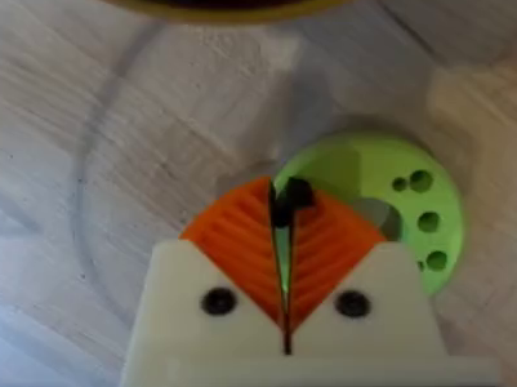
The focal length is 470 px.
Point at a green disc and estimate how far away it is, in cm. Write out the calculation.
Location: (390, 195)
Edge pixels: (316, 144), (462, 245)
Apparent size = √((462 − 316)² + (245 − 144)²) = 178 px
Actual size ≈ 7.8 cm
Depth = focal length × actual size / apparent size = 470 × 7.8 / 178 = 20.6 cm
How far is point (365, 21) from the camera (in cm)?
20.0
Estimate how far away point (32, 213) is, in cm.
22.8
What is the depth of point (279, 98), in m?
0.209
